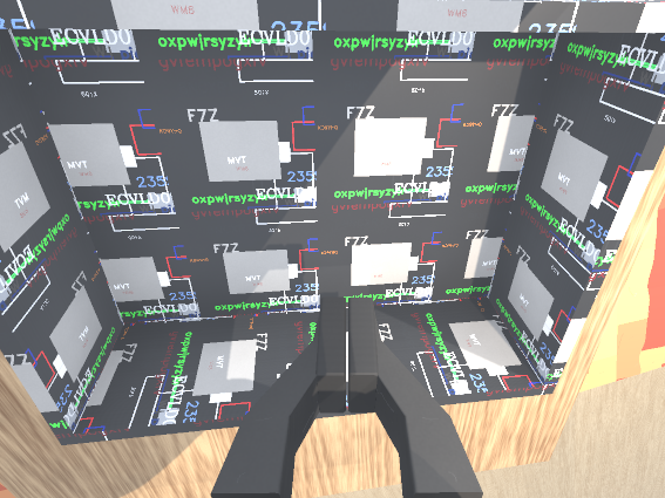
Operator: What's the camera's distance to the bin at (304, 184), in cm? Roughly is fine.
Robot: roughly 19cm
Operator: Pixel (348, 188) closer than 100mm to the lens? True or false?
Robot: false
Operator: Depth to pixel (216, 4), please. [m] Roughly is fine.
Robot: roughly 0.09m
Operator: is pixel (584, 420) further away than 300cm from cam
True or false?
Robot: false
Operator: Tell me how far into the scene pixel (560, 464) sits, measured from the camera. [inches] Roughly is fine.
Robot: roughly 69in
